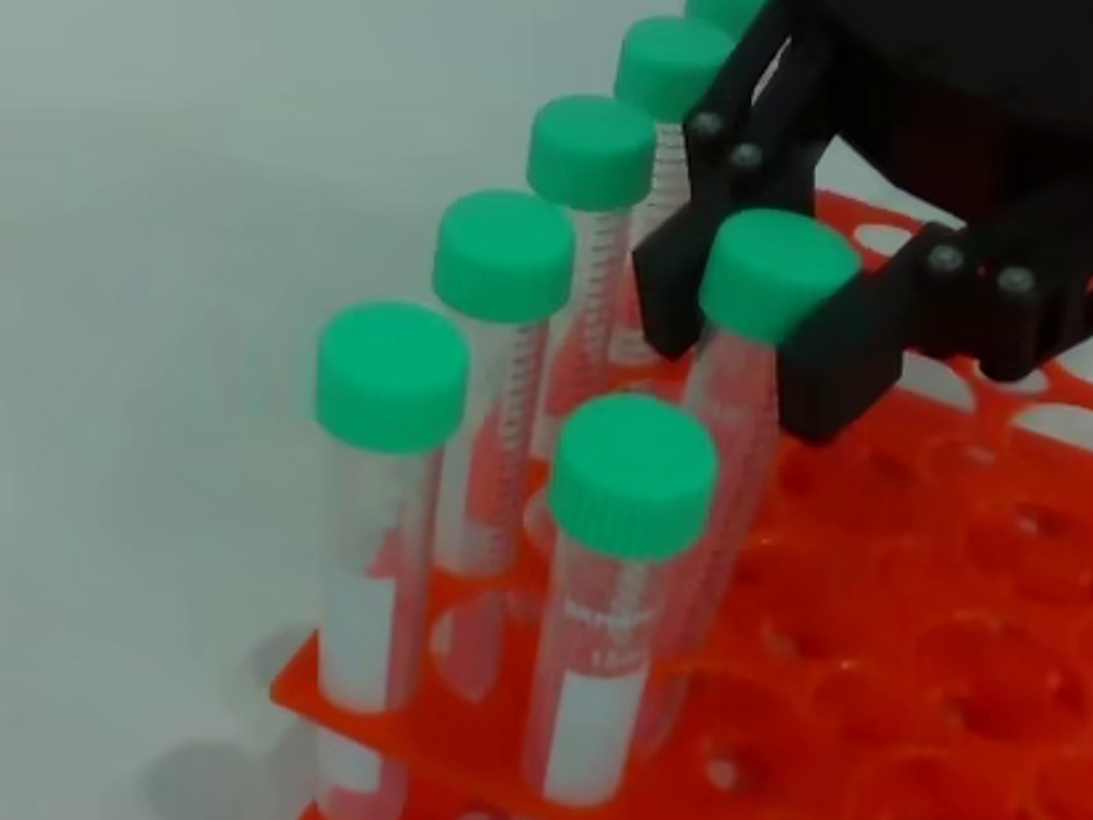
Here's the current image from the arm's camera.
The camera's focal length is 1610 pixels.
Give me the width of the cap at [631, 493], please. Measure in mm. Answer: 20 millimetres.
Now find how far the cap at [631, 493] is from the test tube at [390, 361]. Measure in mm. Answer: 37 millimetres.
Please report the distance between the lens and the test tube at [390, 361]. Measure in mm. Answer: 209 millimetres.
